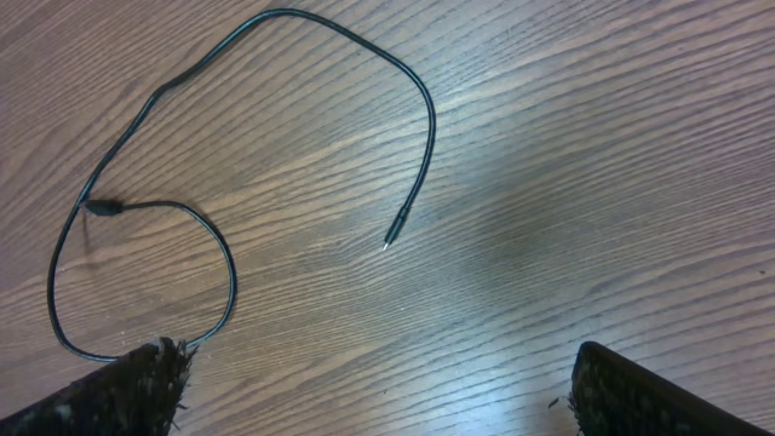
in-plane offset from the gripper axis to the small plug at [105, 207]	25.8 cm to the left; 7.1 cm down
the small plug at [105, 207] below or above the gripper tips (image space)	above
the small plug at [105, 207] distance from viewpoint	35.9 cm
